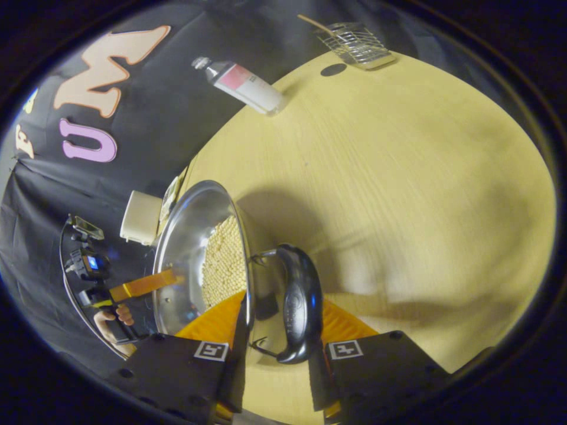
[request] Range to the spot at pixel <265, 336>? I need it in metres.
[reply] 0.093 m
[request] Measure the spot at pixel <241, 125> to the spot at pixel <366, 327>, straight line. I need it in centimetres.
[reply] 46.0 cm
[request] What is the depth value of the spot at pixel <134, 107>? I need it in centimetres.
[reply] 32.3 cm
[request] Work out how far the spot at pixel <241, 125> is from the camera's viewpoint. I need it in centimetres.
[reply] 39.4 cm
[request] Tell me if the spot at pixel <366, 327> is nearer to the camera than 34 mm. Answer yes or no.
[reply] no
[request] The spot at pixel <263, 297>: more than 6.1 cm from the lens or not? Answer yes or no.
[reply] yes
